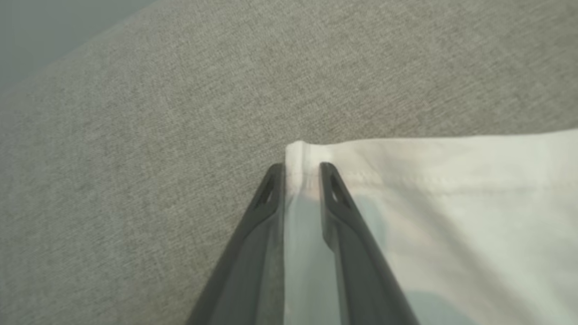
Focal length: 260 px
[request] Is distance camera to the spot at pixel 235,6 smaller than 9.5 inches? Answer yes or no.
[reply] yes
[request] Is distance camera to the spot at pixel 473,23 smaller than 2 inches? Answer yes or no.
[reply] no
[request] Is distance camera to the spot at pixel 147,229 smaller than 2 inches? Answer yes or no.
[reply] no
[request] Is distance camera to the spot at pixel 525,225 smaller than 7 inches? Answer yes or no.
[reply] yes
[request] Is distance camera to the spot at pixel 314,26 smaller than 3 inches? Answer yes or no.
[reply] no
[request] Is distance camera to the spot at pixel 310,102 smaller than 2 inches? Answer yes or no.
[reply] no
